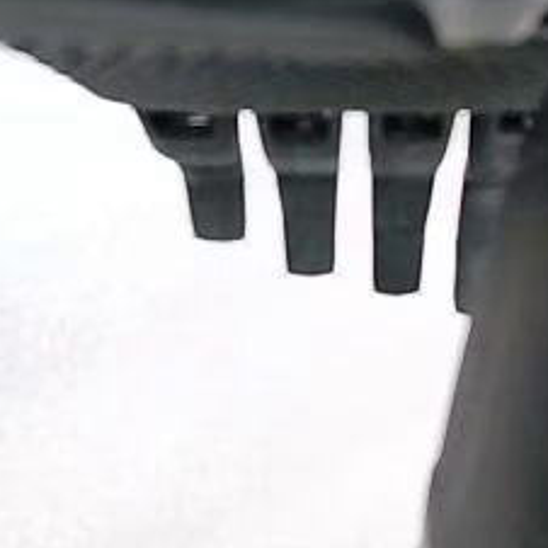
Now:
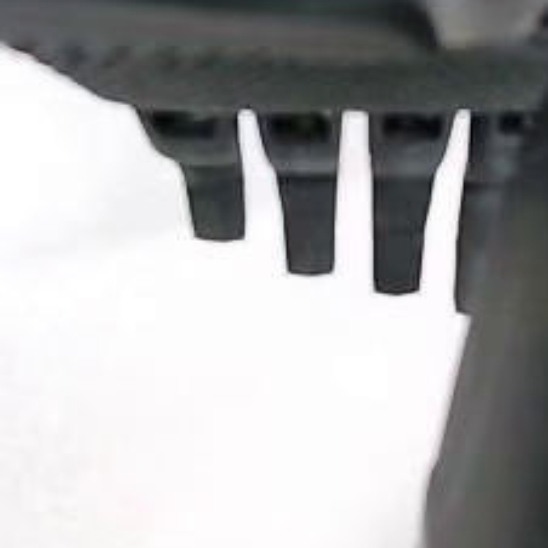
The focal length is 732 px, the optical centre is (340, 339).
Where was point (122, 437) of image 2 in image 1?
[315, 370]
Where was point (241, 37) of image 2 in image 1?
on the gripper
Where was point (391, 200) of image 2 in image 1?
on the gripper
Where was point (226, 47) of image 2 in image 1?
on the gripper
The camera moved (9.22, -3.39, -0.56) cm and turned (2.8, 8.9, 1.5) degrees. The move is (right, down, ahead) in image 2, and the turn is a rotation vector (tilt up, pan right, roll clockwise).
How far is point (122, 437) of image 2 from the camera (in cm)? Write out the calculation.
In image 1: (315, 370)
Lens distortion: small
Without the rotation = (315, 370) rotated by (-2.8, -8.9, -1.5) degrees = (201, 409)
Parallax in x = 201 - 122 = 79 px
Pixels from centre = 201 - 340 = -139 px
Depth = (focal length × move right - pixels from centre × move ahead) / parallax = (732 × 9.22 - (-139) × (-0.56)) / 79 = (6749.04 - 77.84) / 79 = 6671.2 / 79 = 84.4 cm
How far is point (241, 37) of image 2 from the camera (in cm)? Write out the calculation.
In image 1: it moves with the camera, so can't triangulate
Depth ≈ 6.6 cm
